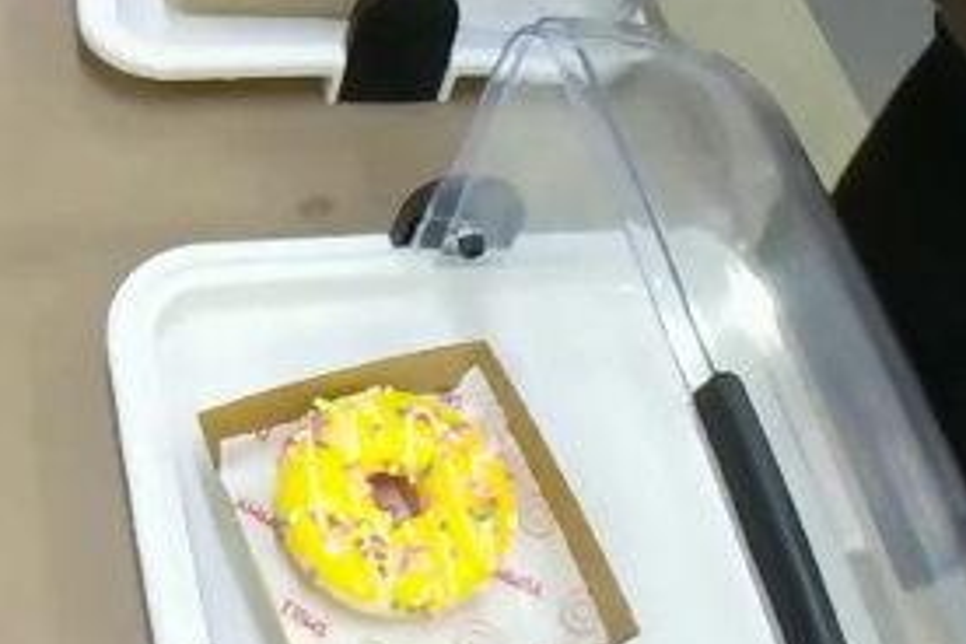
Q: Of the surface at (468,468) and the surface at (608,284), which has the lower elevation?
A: the surface at (608,284)
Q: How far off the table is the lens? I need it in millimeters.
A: around 455 millimeters
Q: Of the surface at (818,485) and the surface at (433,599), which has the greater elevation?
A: the surface at (818,485)
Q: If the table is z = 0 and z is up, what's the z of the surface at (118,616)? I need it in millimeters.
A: around 0 millimeters
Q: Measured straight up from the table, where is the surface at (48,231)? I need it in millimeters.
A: around 0 millimeters
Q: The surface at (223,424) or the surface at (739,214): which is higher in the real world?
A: the surface at (739,214)
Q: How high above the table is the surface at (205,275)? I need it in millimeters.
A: around 27 millimeters
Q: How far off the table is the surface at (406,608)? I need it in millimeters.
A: around 26 millimeters
